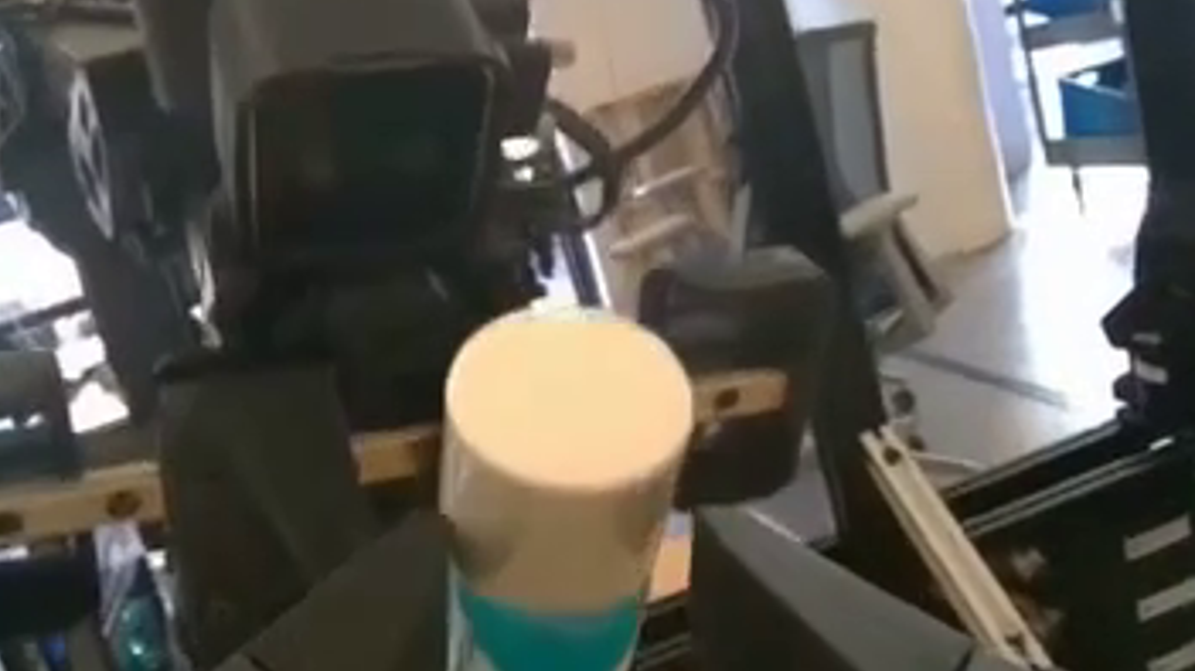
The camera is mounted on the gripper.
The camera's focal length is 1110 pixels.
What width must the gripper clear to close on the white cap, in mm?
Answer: 20 mm
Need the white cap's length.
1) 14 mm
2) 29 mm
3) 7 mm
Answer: 2
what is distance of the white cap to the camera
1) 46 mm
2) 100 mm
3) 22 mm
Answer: 2
